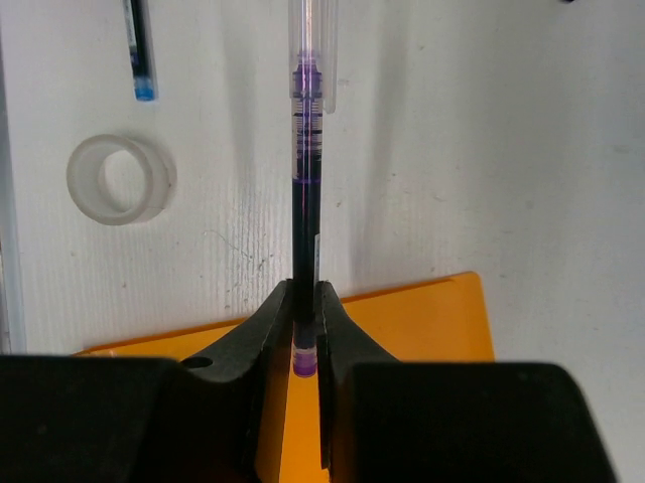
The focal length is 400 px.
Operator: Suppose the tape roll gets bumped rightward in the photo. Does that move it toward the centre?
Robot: yes
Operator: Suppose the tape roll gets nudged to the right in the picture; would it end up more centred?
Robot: yes
